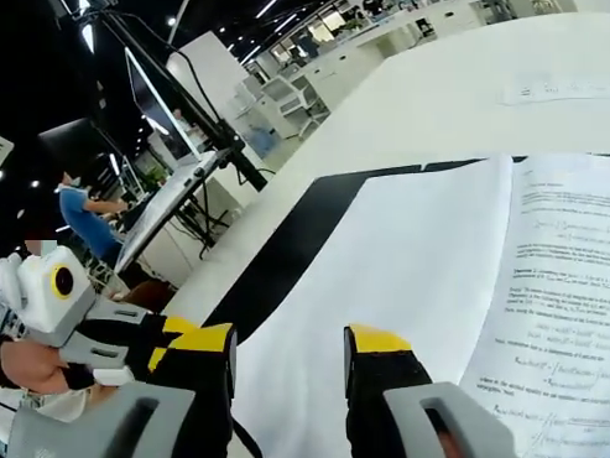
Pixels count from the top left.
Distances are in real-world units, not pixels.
Q1. distance the point at column 318, row 17 and the point at column 282, row 417
A1. ~5966 millimetres

Q2. What's the camera depth reading for the point at column 120, row 380?
A2. ~129 millimetres

Q3. Which is closer: the point at column 193, row 35, the point at column 282, row 417?
A3. the point at column 282, row 417

Q4. Need the camera-distance difference: the point at column 318, row 17 minus the point at column 133, row 317.
A4. ~3925 millimetres

